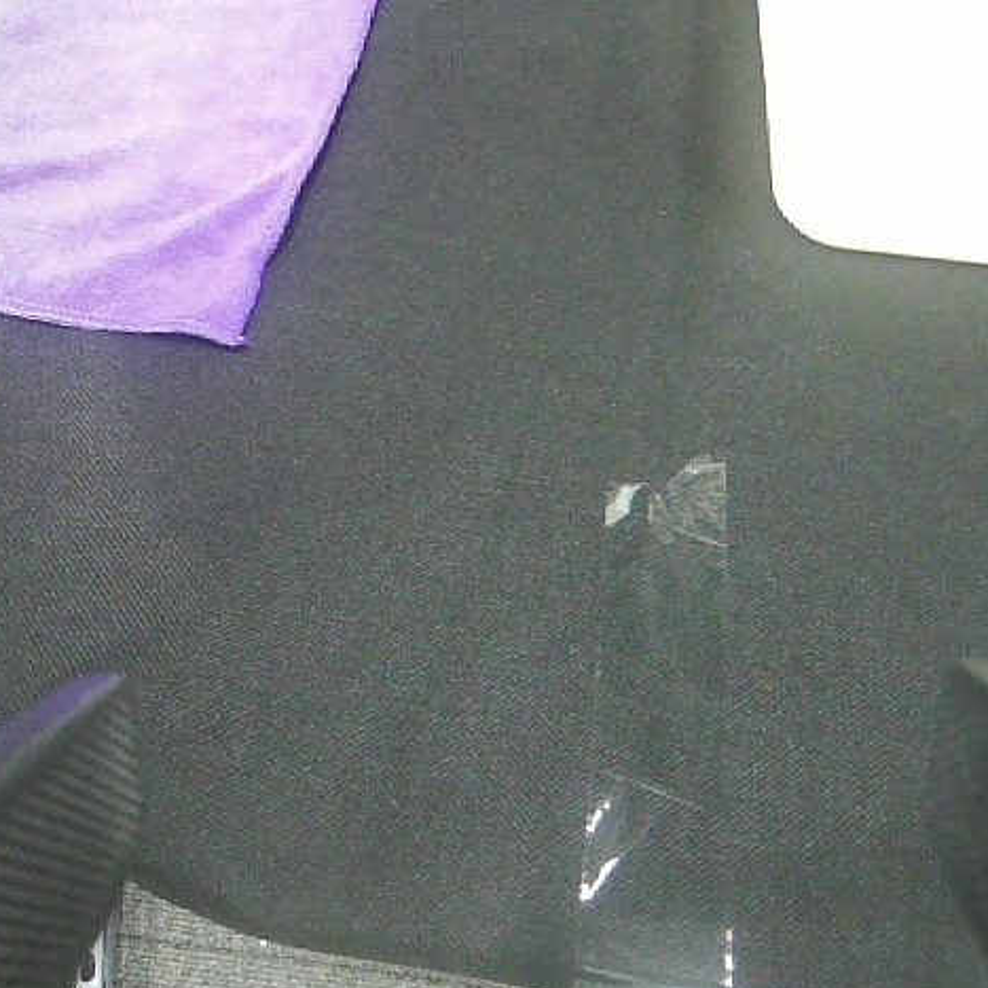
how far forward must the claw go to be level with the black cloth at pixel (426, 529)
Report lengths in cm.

Something like 23.7 cm.

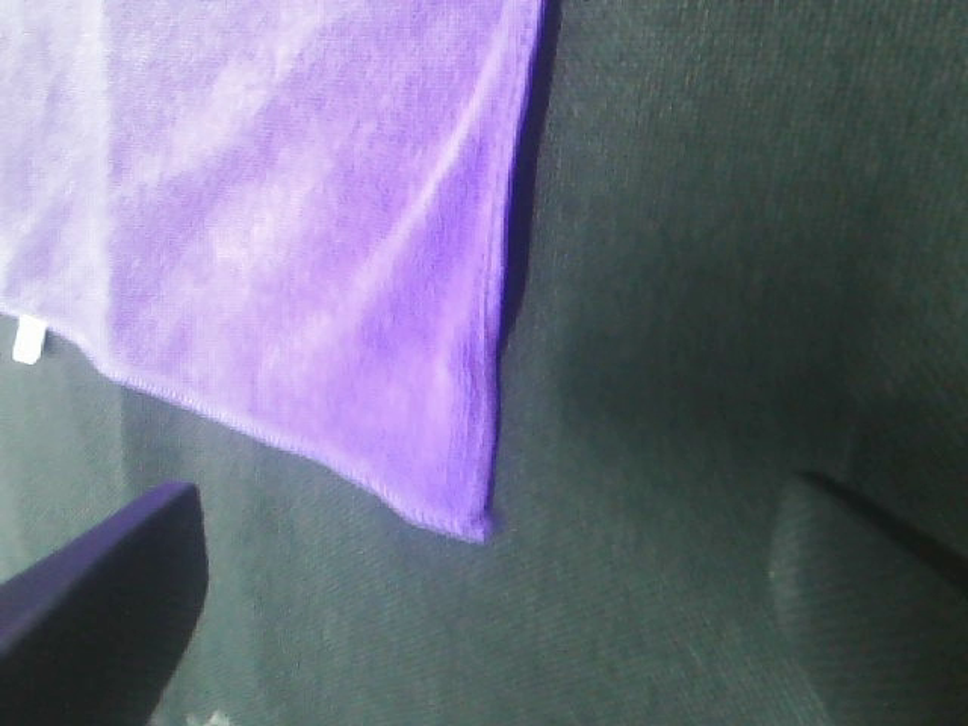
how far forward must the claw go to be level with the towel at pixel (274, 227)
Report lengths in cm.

Something like 12.2 cm.

